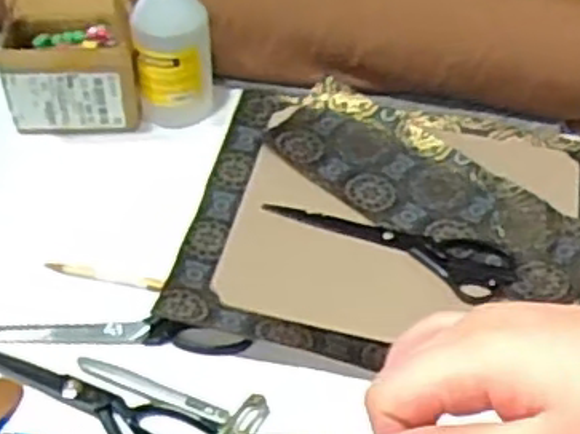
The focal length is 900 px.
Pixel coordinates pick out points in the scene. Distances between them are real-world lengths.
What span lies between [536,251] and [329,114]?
262 millimetres

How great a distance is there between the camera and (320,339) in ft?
2.556

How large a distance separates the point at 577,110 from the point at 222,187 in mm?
391

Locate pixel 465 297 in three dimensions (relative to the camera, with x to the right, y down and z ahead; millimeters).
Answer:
(160, 73, 819)

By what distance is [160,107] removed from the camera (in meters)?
0.937

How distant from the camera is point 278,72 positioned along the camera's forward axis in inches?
38.53

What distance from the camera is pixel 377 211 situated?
0.887 meters

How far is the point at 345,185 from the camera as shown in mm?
909

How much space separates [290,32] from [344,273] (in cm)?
27.8

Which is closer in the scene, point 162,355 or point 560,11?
point 162,355

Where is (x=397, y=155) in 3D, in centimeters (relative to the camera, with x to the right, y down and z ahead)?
(11.1, -6.4, 93.4)

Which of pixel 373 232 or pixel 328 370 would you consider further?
pixel 373 232

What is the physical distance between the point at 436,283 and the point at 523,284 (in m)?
0.082

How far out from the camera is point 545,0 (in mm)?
964

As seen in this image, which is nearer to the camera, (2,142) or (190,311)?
(190,311)

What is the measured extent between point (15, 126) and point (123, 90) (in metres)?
0.123

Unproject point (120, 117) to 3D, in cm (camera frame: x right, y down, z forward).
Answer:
(-17.3, -10.2, 92.7)

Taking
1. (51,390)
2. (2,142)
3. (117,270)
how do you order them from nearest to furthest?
(51,390)
(117,270)
(2,142)

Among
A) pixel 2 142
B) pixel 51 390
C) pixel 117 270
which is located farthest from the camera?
pixel 2 142

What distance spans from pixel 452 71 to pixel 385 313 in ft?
1.013

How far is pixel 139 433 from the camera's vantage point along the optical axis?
722 millimetres

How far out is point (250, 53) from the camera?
972mm

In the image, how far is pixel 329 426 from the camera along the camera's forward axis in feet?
2.394
